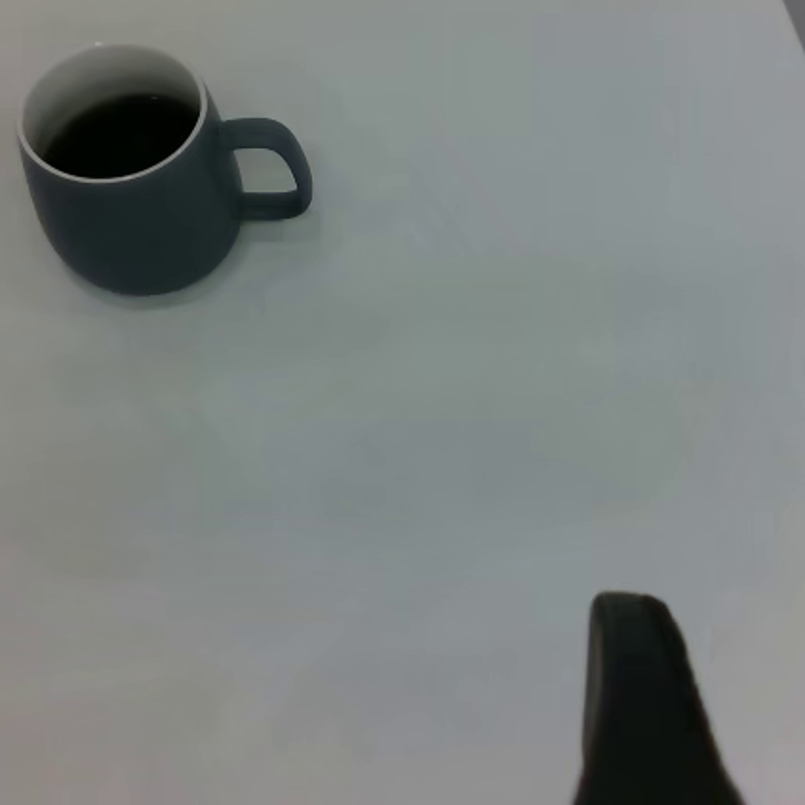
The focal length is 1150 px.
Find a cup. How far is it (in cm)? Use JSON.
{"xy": [145, 214], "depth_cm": 51.1}
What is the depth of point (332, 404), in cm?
52.9
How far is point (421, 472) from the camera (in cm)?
51.4
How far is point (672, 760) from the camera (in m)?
0.092
